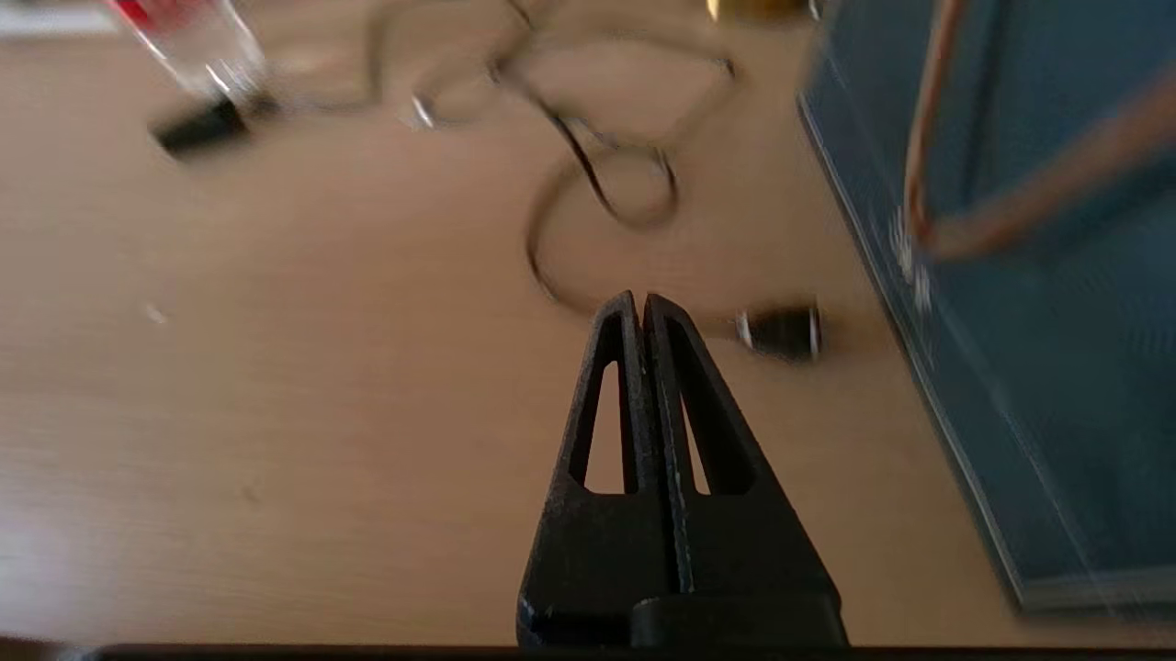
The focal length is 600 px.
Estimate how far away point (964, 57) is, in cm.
20.9
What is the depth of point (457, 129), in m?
0.41
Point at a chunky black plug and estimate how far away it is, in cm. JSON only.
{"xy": [779, 333], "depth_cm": 30.7}
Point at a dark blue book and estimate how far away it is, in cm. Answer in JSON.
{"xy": [1028, 302], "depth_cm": 21.3}
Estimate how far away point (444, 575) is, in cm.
28.6
